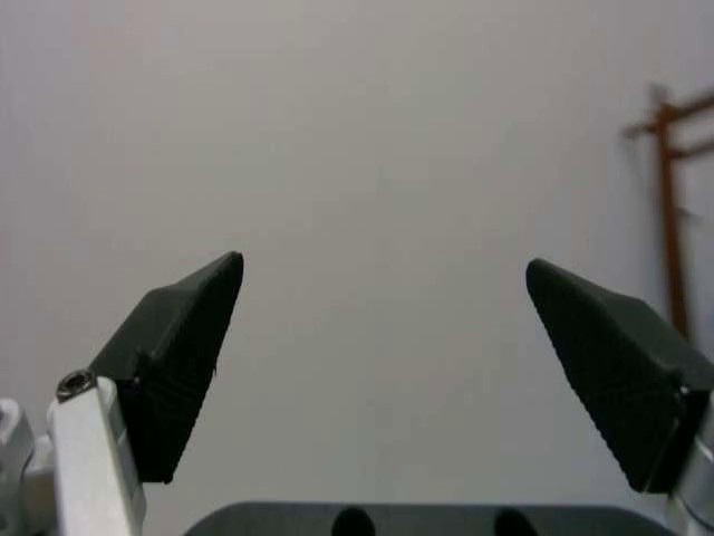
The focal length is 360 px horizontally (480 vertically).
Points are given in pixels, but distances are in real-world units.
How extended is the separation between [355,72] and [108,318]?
1.974 feet

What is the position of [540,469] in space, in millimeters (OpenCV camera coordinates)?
(397, 318, 763)

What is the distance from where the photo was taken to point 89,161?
63.9 cm

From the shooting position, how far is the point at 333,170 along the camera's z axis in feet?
2.480

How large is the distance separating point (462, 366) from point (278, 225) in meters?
0.438

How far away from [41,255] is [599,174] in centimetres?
120.8

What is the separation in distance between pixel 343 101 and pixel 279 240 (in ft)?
0.893

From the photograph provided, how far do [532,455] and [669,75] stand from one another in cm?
86.9

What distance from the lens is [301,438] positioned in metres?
0.655

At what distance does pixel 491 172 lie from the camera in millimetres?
849

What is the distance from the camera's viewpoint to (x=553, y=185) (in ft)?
2.907

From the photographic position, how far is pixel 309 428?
661 millimetres

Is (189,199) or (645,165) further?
(645,165)

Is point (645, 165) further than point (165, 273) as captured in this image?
Yes

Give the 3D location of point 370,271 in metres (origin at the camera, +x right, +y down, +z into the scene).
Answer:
(0.035, 0.003, 0.743)

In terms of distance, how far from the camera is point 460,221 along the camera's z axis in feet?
2.666

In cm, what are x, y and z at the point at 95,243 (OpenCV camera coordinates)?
(-44.7, -3.3, 62.0)

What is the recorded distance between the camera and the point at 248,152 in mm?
716

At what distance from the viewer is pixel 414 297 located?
0.758 metres

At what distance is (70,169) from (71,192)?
0.110 ft
